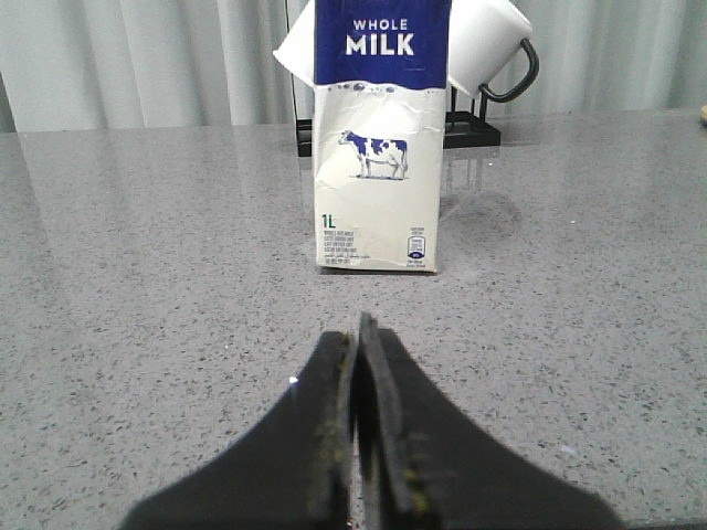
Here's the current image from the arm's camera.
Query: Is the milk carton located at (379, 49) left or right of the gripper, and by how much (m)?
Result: Right by 0.016 metres.
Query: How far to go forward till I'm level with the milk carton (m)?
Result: Approx. 0.201 metres.
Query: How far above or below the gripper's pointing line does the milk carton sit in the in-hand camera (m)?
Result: Up by 0.067 metres.
